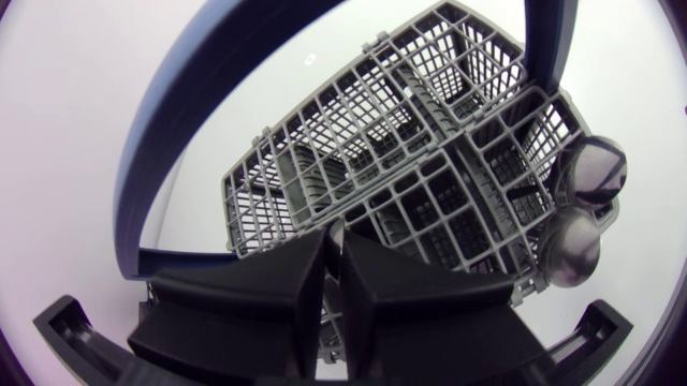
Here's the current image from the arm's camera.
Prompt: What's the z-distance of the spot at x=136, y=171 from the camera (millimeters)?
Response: approx. 35 millimeters

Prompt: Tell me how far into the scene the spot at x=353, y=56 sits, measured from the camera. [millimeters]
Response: approx. 289 millimeters

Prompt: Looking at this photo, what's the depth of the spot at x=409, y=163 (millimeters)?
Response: approx. 109 millimeters

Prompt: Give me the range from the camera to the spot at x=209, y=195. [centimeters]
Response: approx. 41.8 centimeters

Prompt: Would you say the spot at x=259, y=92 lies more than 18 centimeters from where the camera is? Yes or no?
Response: yes

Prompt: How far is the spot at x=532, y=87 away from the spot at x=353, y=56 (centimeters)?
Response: approx. 25.0 centimeters

